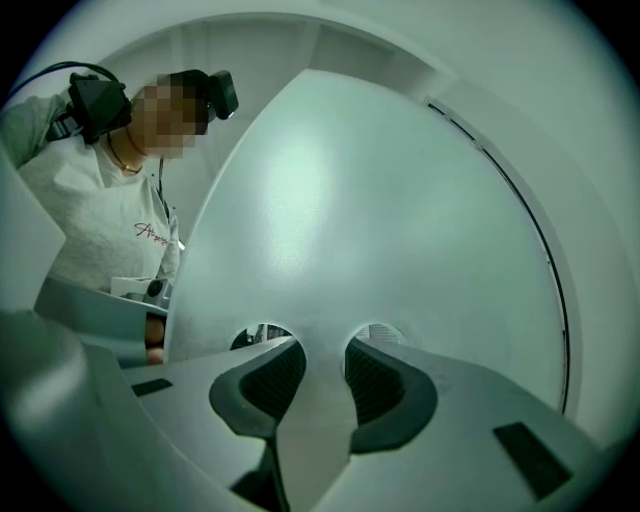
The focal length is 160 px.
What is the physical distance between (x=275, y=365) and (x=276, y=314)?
0.036 meters

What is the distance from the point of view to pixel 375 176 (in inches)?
4.80

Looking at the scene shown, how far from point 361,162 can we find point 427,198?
0.067 metres

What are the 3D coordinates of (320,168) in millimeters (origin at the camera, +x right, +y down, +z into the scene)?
(0, -75, 125)

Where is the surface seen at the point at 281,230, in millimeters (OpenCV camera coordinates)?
(-29, -19, 114)

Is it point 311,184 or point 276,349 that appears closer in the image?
point 276,349

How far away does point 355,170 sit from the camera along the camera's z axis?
0.124 metres

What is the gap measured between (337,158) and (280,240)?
0.292 feet

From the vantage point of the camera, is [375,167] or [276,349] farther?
[375,167]

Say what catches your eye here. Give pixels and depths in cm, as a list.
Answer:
- frosted pane [350, 218]: 11.5 cm

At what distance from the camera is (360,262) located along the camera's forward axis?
0.108 meters

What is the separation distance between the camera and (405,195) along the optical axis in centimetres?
11.7

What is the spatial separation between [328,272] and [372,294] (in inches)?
1.34

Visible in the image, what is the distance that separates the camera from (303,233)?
0.372 feet

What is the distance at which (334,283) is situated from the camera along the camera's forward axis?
4.18 inches

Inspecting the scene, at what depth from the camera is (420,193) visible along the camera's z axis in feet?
0.384

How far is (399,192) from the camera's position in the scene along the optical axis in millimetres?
118
